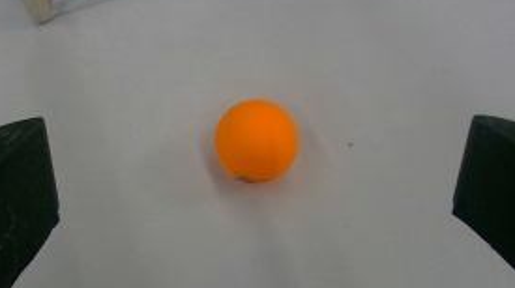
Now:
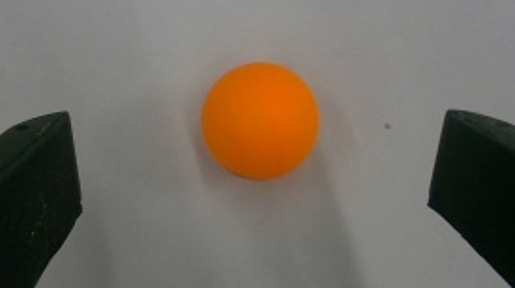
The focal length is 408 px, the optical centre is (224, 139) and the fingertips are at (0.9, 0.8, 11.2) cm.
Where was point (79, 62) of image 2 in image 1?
[116, 117]
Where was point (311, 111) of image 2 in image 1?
[293, 132]
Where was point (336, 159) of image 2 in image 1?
[314, 172]
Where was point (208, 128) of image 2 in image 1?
[220, 145]
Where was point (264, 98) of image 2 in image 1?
[259, 118]
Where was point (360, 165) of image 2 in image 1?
[334, 174]
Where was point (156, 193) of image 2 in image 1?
[180, 207]
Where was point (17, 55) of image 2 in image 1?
[70, 115]
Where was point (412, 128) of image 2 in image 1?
[370, 145]
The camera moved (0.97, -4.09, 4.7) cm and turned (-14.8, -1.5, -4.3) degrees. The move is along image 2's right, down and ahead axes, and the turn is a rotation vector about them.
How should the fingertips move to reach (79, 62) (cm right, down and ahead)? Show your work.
Match in image 1: (116, 117)
Lens distortion: small
With the camera's turn undone = (116, 117) rotated by (14.8, 1.5, 4.3) degrees = (128, 0)
Shift in y = 0 − 62 = -62 px
Pixels from centre = 0 − 139 = -139 px
Depth = (focal length × move down − pixels from centre × move ahead) ÷ shift = (408 × (-4.09) − (-139) × 4.7) ÷ (-62) = (-1668.72 − (-653.3)) ÷ (-62) = -1015.42 ÷ (-62) = 16.4 cm
Right of the camera = (x − centre x) × depth ÷ focal length = (79 − 224) × 16.4 ÷ 408 = -5.8 cm
Down from the camera = (y − centre y) × depth ÷ focal length = (62 − 139) × 16.4 ÷ 408 = -3.1 cm
Offset = (right, down, depth) − fingertips = (-5.8, -3.1, 16.4) − (0.9, 0.8, 11.2) = (-6.7, -3.9, 5.2) cm
Is that point where the fingertips would close? no
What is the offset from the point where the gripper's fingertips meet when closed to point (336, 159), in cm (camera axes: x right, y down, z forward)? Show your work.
Match in image 1: (314, 172)
Lens distortion: small
With the camera's turn undone = (314, 172) rotated by (14.8, 1.5, 4.3) degrees = (328, 73)
Shift in y = 73 − 159 = -86 px
Pixels from centre = 73 − 139 = -66 px
Depth = (focal length × move down − pixels from centre × move ahead) ÷ shift = (408 × (-4.09) − (-66) × 4.7) ÷ (-86) = (-1668.72 − (-310.2)) ÷ (-86) = -1358.52 ÷ (-86) = 15.8 cm
Right of the camera = (x − centre x) × depth ÷ focal length = (336 − 224) × 15.8 ÷ 408 = 4.3 cm
Down from the camera = (y − centre y) × depth ÷ focal length = (159 − 139) × 15.8 ÷ 408 = 0.8 cm
Offset = (right, down, depth) − fingertips = (4.3, 0.8, 15.8) − (0.9, 0.8, 11.2) = (3.4, 0.0, 4.6) cm
Is that point where the fingertips would close? no
